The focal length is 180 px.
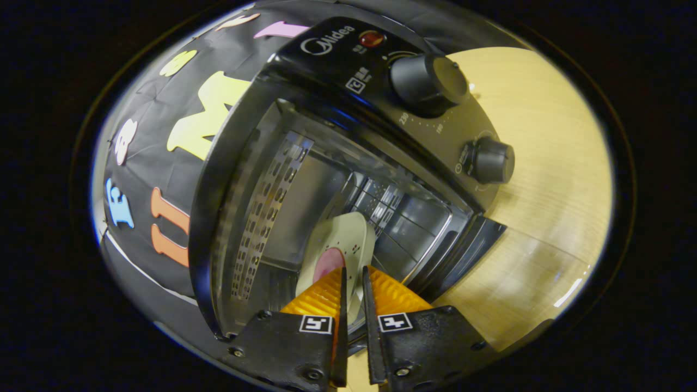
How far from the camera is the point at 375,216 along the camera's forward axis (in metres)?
0.205

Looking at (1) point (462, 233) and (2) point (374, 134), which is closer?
(2) point (374, 134)

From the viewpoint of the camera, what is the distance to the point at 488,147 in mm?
75

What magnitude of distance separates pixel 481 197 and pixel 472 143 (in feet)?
0.150

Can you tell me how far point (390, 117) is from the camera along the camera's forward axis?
0.060 meters

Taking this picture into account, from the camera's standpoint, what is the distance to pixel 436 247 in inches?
4.80

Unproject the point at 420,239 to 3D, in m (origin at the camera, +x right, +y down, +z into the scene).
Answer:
(0.062, 0.039, 0.141)

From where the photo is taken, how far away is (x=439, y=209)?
134 millimetres

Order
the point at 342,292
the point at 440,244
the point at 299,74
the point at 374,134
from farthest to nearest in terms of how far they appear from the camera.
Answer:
the point at 440,244
the point at 342,292
the point at 374,134
the point at 299,74

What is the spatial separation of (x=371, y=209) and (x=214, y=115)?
523 mm

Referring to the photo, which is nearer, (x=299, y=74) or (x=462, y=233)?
(x=299, y=74)

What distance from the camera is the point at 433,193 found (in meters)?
0.104

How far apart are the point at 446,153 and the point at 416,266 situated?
0.346 ft

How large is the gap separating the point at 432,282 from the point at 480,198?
83 mm

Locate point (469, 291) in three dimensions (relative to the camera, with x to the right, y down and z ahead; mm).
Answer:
(103, 89, 102)

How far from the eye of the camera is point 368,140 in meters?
0.069

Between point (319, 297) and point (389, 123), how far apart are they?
0.349 ft

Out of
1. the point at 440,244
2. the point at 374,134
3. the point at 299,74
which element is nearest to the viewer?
the point at 299,74

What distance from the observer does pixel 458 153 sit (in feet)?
0.252

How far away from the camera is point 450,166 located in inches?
3.08

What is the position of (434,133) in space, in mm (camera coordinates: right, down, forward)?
(39, -34, 68)

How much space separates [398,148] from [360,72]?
0.134ft

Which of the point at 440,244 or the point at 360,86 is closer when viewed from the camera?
the point at 360,86
